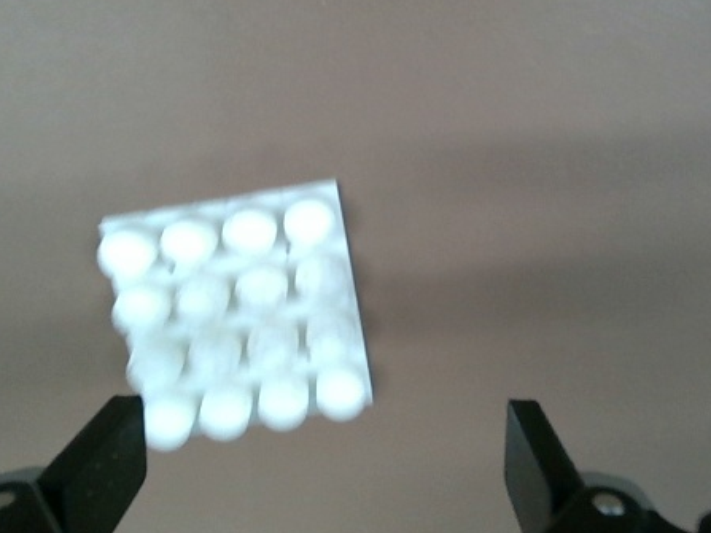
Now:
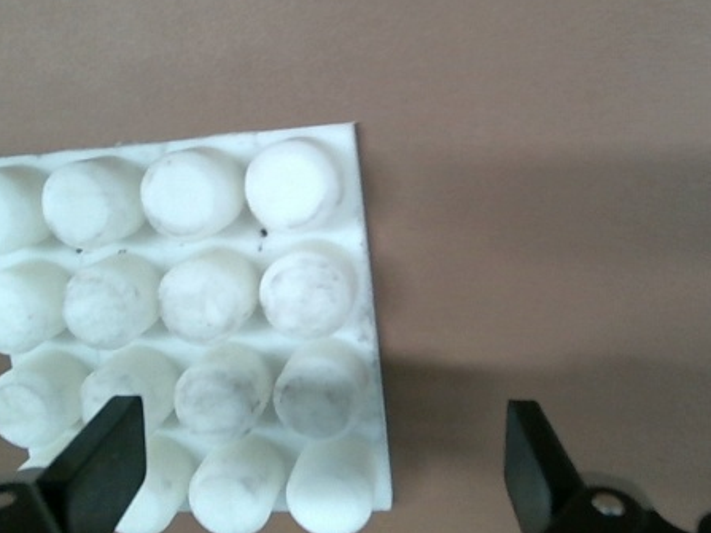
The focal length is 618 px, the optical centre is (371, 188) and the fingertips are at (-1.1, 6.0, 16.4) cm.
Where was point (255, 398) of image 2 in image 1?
[293, 345]
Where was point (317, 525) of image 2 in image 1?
[337, 411]
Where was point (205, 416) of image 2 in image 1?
[267, 357]
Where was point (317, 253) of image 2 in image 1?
[325, 258]
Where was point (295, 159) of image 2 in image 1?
[310, 209]
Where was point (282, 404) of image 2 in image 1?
[311, 345]
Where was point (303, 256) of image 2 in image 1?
[318, 261]
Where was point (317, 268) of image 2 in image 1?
[327, 266]
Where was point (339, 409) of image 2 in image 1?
[341, 345]
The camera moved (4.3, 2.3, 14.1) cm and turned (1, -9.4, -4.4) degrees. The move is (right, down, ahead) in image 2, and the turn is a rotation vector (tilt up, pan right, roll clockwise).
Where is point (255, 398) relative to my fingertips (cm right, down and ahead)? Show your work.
Same point in image 1: (293, 345)
Lens distortion: small
Without the rotation = (293, 345) rotated by (-1, 9.4, 4.4) degrees = (382, 353)
Parallax in x = 382 − 255 = 127 px
Pixels from centre = 382 − 371 = 11 px
Depth = (focal length × move right − pixels from centre × move ahead) ÷ parallax = (618 × 4.3 − 11 × 14.1) ÷ 127 = (2657.4 − 155.1) ÷ 127 = 2502.3 ÷ 127 = 19.7 cm
Right of the camera = (x − centre x) × depth ÷ focal length = (255 − 371) × 19.7 ÷ 618 = -3.7 cm
Down from the camera = (y − centre y) × depth ÷ focal length = (398 − 188) × 19.7 ÷ 618 = 6.7 cm
From the fingertips = (right, down, depth) − fingertips = (-3.7, 6.7, 19.7) − (-1.1, 6.0, 16.4) = (-2.6, 0.7, 3.3) cm
Between the fingers? no
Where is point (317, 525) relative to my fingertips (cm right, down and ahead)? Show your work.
Same point in image 1: (337, 411)
Lens distortion: small
Without the rotation = (337, 411) rotated by (-1, 9.4, 4.4) degrees = (421, 424)
Parallax in x = 421 − 317 = 104 px
Pixels from centre = 421 − 371 = 50 px
Depth = (focal length × move right − pixels from centre × move ahead) ÷ parallax = (618 × 4.3 − 50 × 14.1) ÷ 104 = (2657.4 − 705) ÷ 104 = 1952.4 ÷ 104 = 18.8 cm
Right of the camera ≈ -1.7 cm
Down from the camera ≈ 10.4 cm
From the fingertips = (right, down, depth) − fingertips = (-1.7, 10.4, 18.8) − (-1.1, 6.0, 16.4) = (-0.6, 4.4, 2.4) cm
Between the fingers? no
